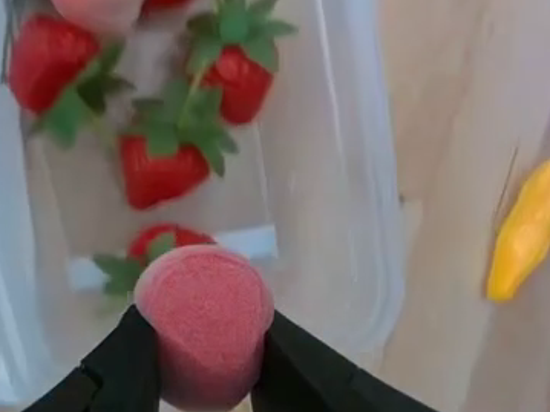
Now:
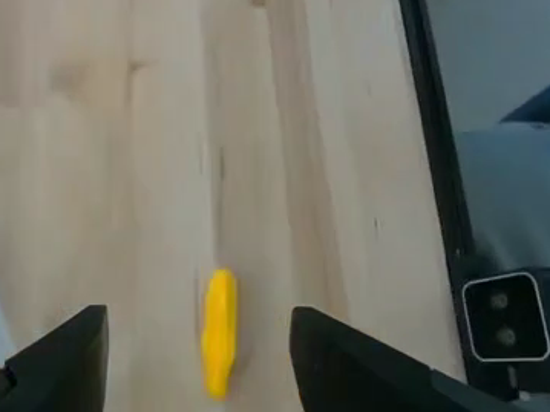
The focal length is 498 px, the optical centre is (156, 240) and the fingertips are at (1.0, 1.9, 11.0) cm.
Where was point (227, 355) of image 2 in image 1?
[534, 257]
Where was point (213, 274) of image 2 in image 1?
out of view
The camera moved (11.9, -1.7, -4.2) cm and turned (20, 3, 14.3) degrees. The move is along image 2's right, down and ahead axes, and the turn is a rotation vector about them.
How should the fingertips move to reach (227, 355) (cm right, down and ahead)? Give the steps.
In image 1: (534, 257)
Lens distortion: small
With the camera's turn undone = (534, 257) rotated by (-20, -3, -14.3) degrees = (523, 339)
Shift in x = 523 - 227 = 296 px
Pixels from centre = 523 - 156 = 367 px
Depth = (focal length * move right - pixels from centre * move ahead) / shift = (498 * 11.9 - 367 * (-4.2)) / 296 = (5926.2 - (-1541.4)) / 296 = 7467.6 / 296 = 25.2 cm
Right of the camera = (x - centre x) * depth / focal length = (227 - 156) * 25.2 / 498 = 3.6 cm
Down from the camera = (y - centre y) * depth / focal length = (355 - 240) * 25.2 / 498 = 5.8 cm
From the fingertips = (right, down, depth) - fingertips = (3.6, 5.8, 25.2) - (1.0, 1.9, 11.0) = (2.6, 3.9, 14.2) cm
Would closing now pinch that exact spot? no
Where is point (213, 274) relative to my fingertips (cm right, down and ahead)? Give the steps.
In image 1: out of view, so can't triangulate
Depth ≈ 25.6 cm
Right of the camera = (x - centre x) * depth / focal length = (213 - 156) * 25.6 / 498 = 2.9 cm
Down from the camera = (y - centre y) * depth / focal length = (274 - 240) * 25.6 / 498 = 1.7 cm
From the fingertips = (right, down, depth) - fingertips = (2.9, 1.7, 25.6) - (1.0, 1.9, 11.0) = (1.9, -0.2, 14.6) cm
Would closing now pinch that exact spot? no
